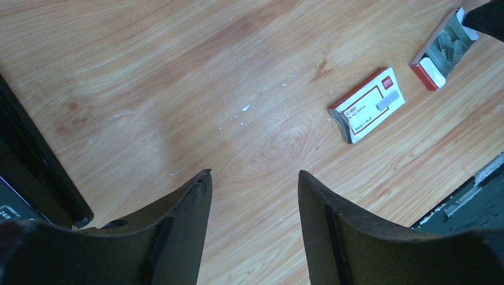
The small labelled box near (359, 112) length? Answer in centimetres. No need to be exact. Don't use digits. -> seven centimetres
